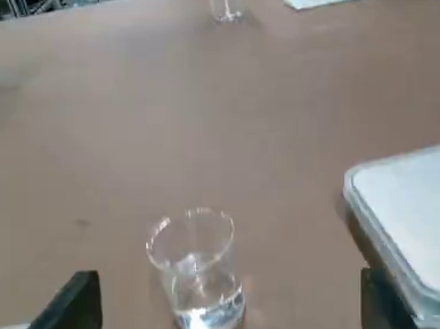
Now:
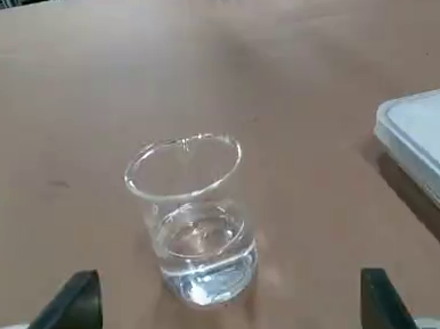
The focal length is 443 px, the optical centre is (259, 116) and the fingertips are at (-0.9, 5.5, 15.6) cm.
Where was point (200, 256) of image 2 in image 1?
[202, 301]
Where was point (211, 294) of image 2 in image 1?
out of view
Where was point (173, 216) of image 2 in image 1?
[181, 268]
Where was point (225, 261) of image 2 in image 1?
[220, 304]
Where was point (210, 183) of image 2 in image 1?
[211, 255]
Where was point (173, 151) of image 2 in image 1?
[182, 220]
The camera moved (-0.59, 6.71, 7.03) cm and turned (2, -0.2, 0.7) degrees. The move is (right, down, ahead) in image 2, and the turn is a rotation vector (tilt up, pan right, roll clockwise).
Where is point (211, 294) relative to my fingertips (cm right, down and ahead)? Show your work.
In image 1: out of view, so can't triangulate
Depth by eye ~ 22.1 cm
Right of the camera = (x - centre x) * depth / focal length = (211 - 259) * 22.1 / 443 = -2.4 cm
Down from the camera = (y - centre y) * depth / focal length = (294 - 116) * 22.1 / 443 = 8.9 cm
Offset = (right, down, depth) - fingertips = (-2.4, 8.9, 22.1) - (-0.9, 5.5, 15.6) = (-1.5, 3.4, 6.5) cm
Between the fingers? no
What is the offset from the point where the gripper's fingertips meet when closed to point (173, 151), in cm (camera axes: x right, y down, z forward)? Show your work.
In image 1: (182, 220)
Lens distortion: small
Without the rotation = (182, 220) rotated by (-2, 0.2, -0.7) degrees = (184, 237)
Parallax in y = 237 - 151 = 86 px
Pixels from centre = 237 - 116 = 121 px
Depth = (focal length * move down - pixels from centre * move ahead) / parallax = (443 * 6.71 - 121 * 7.03) / 86 = (2972.53 - 850.63) / 86 = 2121.9 / 86 = 24.7 cm
Right of the camera = (x - centre x) * depth / focal length = (173 - 259) * 24.7 / 443 = -4.8 cm
Down from the camera = (y - centre y) * depth / focal length = (151 - 116) * 24.7 / 443 = 2.0 cm
Offset = (right, down, depth) - fingertips = (-4.8, 2.0, 24.7) - (-0.9, 5.5, 15.6) = (-3.9, -3.5, 9.1) cm
Between the fingers? no
